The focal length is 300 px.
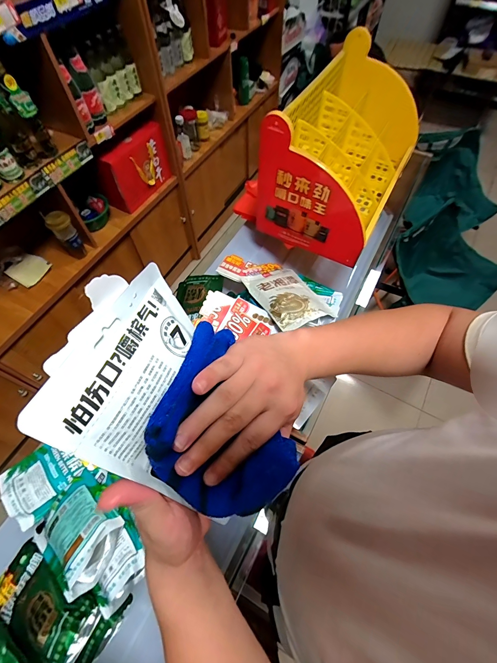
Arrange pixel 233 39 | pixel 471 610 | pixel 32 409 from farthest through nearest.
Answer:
1. pixel 233 39
2. pixel 471 610
3. pixel 32 409

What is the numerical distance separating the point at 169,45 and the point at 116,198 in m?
0.652

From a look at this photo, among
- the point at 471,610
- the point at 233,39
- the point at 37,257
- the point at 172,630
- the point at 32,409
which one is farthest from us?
the point at 233,39

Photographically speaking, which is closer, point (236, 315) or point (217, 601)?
point (217, 601)

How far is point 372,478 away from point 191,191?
1795 mm

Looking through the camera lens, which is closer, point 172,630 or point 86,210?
point 172,630

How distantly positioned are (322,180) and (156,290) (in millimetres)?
607

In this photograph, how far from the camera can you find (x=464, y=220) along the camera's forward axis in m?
1.983

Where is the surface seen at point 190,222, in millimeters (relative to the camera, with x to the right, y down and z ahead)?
(-357, -667, 1870)

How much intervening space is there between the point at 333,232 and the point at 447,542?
0.731 metres

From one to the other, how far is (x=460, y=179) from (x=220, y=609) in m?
2.691

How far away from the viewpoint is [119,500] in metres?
0.186

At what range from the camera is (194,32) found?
135.2 cm

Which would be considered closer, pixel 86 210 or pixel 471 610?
pixel 471 610

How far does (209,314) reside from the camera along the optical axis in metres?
0.700

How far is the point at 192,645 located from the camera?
0.236 meters

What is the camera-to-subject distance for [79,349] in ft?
0.613

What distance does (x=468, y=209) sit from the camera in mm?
2002

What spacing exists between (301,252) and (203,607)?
96.6 cm

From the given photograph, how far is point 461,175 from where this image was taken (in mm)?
2069

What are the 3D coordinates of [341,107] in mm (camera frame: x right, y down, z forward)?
(274, -658, 901)

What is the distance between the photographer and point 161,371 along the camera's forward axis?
0.733 feet

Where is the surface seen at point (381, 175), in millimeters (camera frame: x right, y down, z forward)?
(469, -547, 1063)
